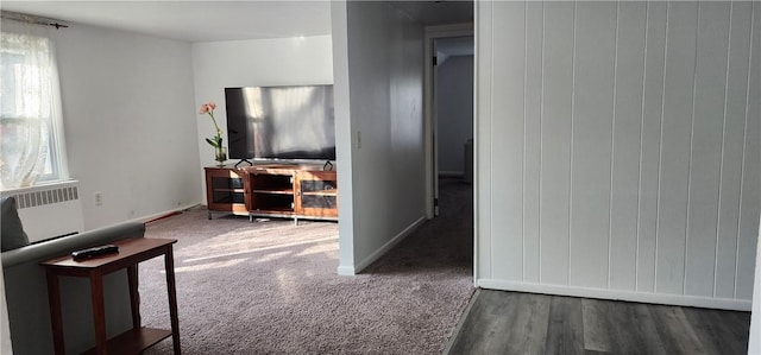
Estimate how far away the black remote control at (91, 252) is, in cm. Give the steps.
Edge pixels: (72, 257), (118, 247)
True size parallel to the image plane: about 19.1 cm
Size in the image = sqrt((118 - 72)^2 + (257 - 247)^2) = 47 px
Focal length: about 530 px
Distance from the camera = focal length * true size / size in the image = 530 * 19.1 / 47 = 215.4 cm
